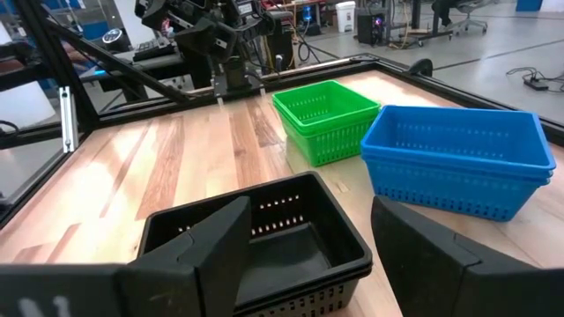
The distance from the camera to the green basket at (336,124) comes out to 15 in.
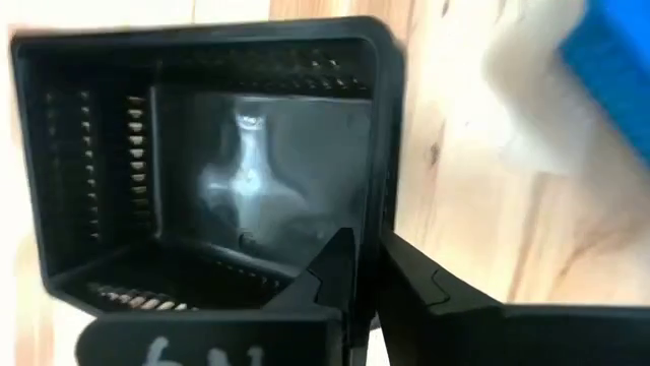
The distance from the camera to the black basket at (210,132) comes out to 8 in.
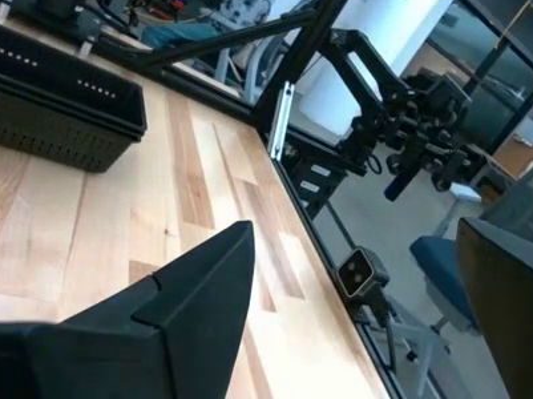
The distance from the camera to the black basket at (25,97) comes out to 13 in.
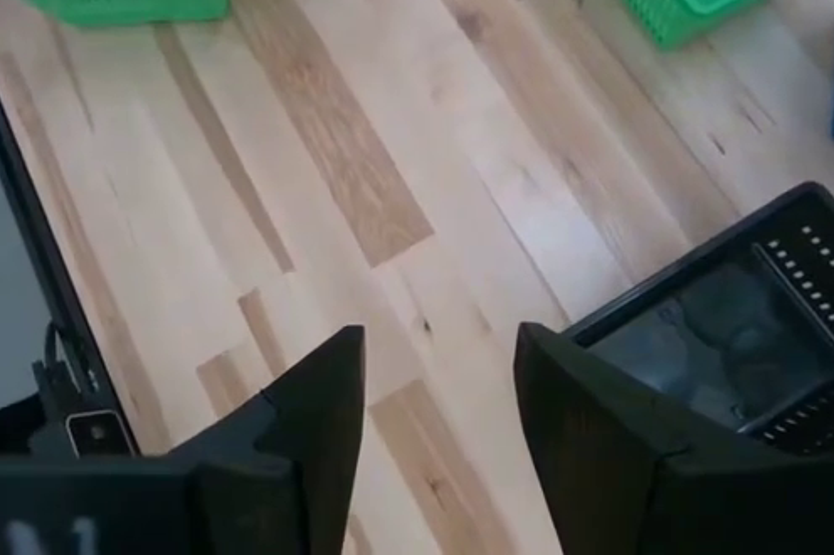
The distance from the camera to the black basket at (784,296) comes out to 12 in.
